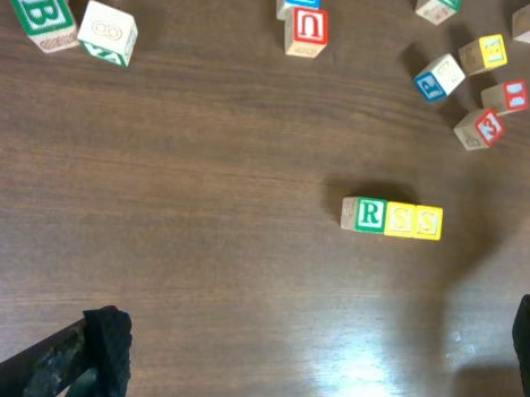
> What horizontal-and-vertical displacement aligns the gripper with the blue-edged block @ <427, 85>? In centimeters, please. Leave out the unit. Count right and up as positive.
11.6, 1.0
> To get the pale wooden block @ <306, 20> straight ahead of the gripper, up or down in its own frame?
up
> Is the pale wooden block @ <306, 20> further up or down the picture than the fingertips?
up
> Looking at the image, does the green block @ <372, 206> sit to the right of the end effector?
yes
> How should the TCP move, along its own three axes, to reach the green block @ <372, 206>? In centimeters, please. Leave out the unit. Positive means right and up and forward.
5.5, -8.0, 21.9
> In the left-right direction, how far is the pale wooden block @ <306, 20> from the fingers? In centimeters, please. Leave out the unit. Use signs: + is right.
-0.3
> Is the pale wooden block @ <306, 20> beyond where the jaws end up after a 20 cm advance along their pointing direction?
yes
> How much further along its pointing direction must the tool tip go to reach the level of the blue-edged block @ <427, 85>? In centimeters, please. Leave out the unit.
30.6
